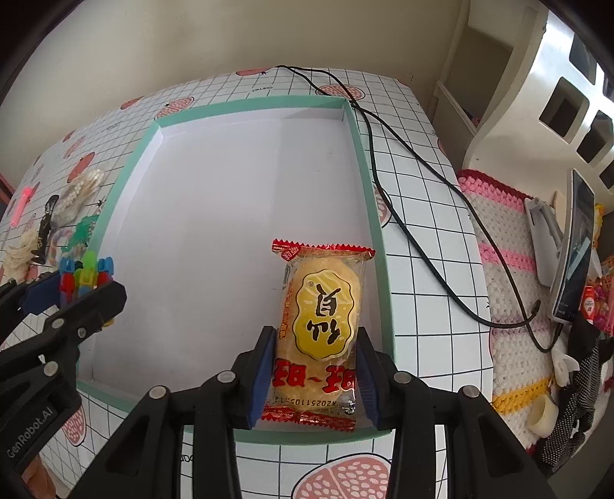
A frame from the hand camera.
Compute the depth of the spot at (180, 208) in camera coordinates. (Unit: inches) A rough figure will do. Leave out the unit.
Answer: 7
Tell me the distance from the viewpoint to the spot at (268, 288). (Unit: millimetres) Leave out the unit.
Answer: 154
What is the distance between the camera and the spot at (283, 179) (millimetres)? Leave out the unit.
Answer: 190
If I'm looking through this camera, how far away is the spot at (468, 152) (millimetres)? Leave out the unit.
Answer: 194
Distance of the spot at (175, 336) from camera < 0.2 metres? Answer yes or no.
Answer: Yes.
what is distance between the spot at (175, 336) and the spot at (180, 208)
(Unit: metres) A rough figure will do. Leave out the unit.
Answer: 0.11
